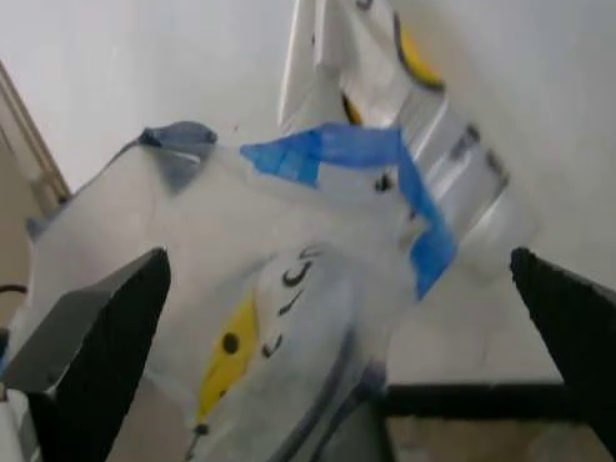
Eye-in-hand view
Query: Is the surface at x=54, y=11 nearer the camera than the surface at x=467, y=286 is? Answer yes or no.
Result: no
